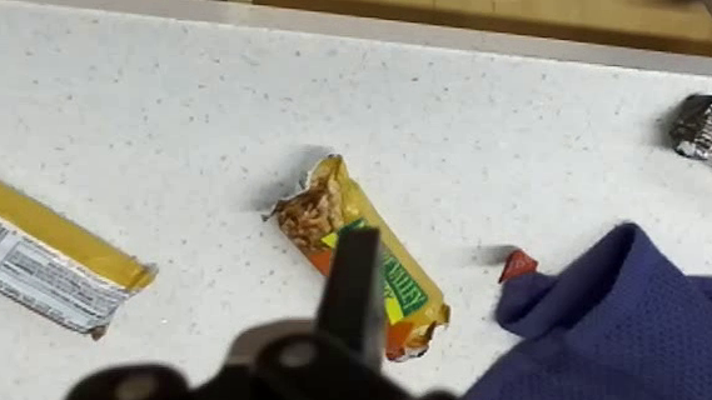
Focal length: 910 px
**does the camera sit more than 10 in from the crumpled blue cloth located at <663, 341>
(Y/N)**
Y

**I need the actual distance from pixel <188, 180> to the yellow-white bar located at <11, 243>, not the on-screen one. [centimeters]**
approx. 8.3 cm

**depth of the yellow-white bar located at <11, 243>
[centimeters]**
approx. 44.3 cm

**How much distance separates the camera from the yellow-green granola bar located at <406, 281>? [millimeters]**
approx. 475 mm

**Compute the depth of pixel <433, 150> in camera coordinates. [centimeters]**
approx. 46.8 cm

